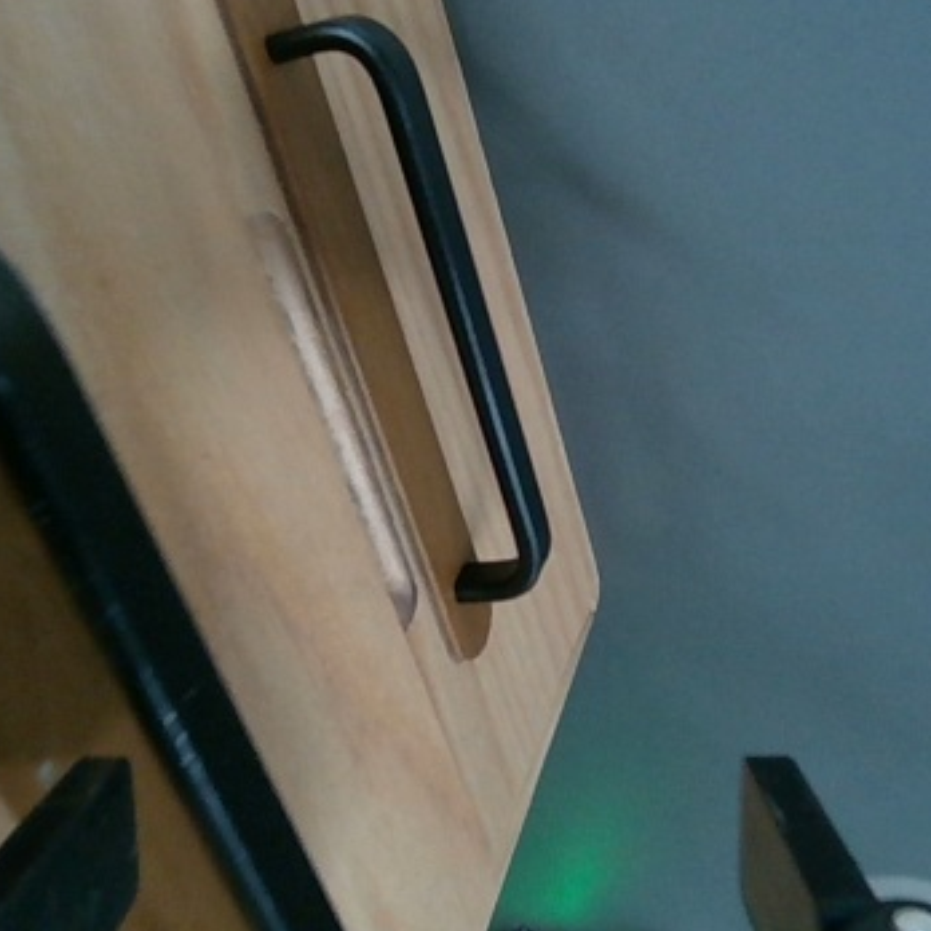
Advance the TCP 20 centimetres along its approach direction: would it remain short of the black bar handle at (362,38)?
no
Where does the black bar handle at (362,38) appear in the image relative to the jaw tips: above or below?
The black bar handle at (362,38) appears above the jaw tips in the image.
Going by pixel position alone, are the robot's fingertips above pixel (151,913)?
Yes.
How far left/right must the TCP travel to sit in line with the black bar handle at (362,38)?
Measured sideways from the fingers, the position of the black bar handle at (362,38) is 21 millimetres left.
